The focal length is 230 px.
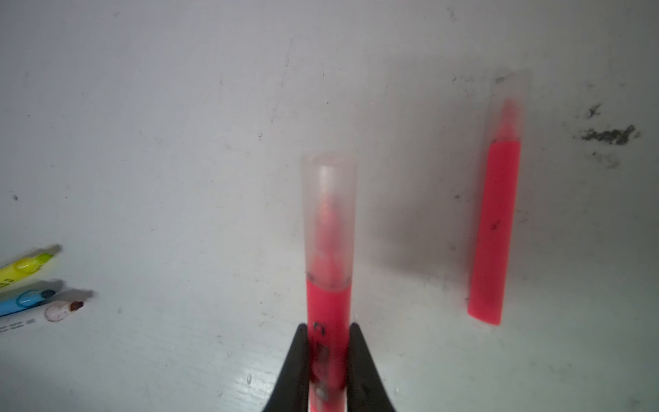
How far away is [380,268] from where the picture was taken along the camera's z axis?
14.7 cm

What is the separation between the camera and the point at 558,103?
5.38 inches

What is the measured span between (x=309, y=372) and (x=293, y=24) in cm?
20.3

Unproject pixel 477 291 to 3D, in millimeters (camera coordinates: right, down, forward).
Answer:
(81, 45, 125)

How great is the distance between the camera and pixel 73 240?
0.646 feet

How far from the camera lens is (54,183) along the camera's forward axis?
207 mm

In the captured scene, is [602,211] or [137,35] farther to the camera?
[137,35]

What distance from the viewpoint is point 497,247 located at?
123 mm

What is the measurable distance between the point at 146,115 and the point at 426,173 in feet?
0.739

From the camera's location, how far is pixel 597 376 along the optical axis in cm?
12.2

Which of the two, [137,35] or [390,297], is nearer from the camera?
[390,297]

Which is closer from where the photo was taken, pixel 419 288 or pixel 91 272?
pixel 419 288

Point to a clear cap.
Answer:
[328,214]

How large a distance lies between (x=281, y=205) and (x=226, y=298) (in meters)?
0.074

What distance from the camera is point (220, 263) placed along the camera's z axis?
16.9cm

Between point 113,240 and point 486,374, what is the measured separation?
279 mm

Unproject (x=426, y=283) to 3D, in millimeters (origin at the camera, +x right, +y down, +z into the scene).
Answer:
(60, 46, 141)

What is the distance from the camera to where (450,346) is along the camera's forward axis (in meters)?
0.136

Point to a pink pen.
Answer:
[328, 303]
